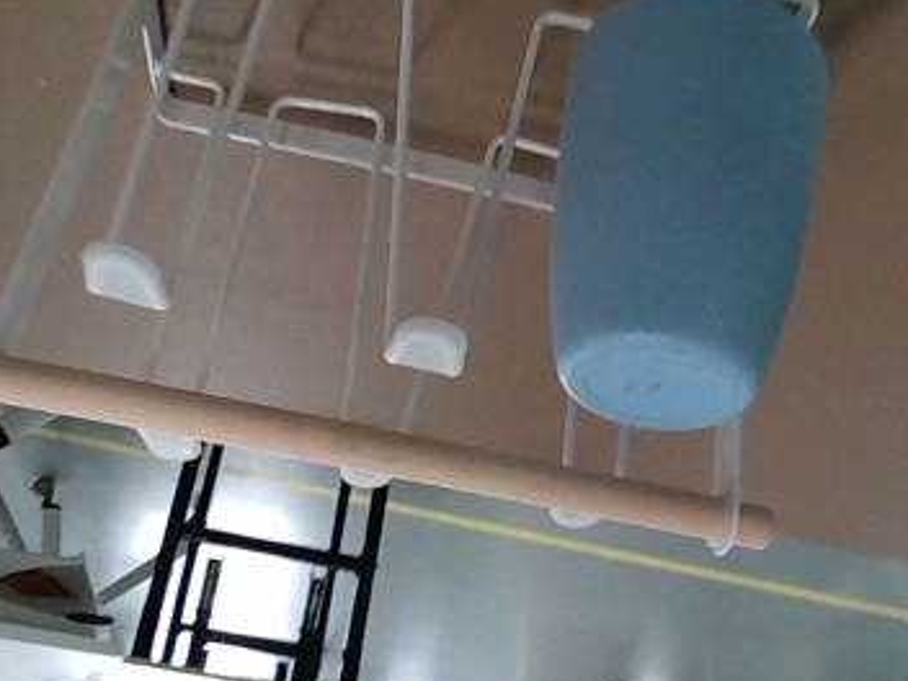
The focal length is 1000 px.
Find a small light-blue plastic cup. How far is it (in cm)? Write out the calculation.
Position in the image: (687, 197)
Edges: (556, 189), (809, 224)
Span in pixels = √((809 − 556)² + (224 − 189)²) = 255 px
True span ≈ 6.9 cm
Depth = focal length × true span ÷ span in pixels = 1000 × 6.9 ÷ 255 = 27.1 cm
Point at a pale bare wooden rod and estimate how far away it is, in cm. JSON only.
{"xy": [328, 444], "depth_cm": 29.1}
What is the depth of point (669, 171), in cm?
25.5
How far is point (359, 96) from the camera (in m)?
0.398
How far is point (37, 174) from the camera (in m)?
0.470
